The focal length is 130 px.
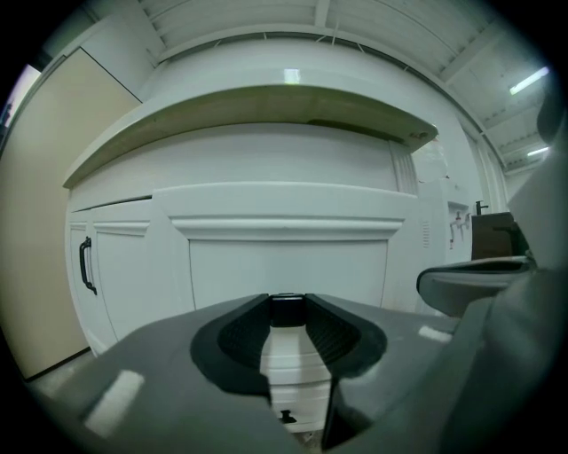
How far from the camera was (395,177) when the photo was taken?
2.036 feet

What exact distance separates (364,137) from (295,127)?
1.322 ft

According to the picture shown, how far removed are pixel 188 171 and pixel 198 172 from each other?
0.235 feet

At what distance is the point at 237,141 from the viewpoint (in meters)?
0.622

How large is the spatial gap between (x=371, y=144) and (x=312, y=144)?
359 millimetres

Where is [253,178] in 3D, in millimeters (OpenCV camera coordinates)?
(-148, -233, 605)

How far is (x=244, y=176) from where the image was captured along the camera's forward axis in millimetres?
616

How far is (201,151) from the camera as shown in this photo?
62.1 centimetres

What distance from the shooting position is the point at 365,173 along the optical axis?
0.623 m

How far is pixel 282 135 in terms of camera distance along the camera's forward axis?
626 mm

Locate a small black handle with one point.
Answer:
(287, 312)

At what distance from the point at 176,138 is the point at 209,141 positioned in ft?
0.948

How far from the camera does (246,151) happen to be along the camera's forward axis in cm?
61.7

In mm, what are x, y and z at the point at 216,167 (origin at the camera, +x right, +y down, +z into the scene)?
(-356, -316, 618)

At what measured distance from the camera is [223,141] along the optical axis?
0.623 metres
